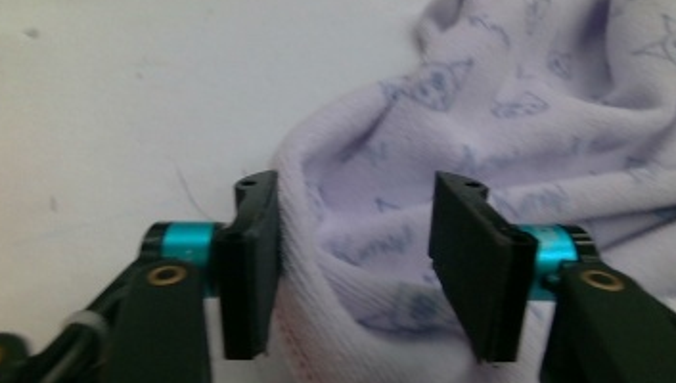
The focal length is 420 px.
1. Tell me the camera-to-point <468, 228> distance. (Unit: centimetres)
8.5
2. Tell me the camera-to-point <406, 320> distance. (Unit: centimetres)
10.4
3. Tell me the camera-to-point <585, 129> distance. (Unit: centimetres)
17.1
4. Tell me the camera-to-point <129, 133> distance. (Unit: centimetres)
16.0
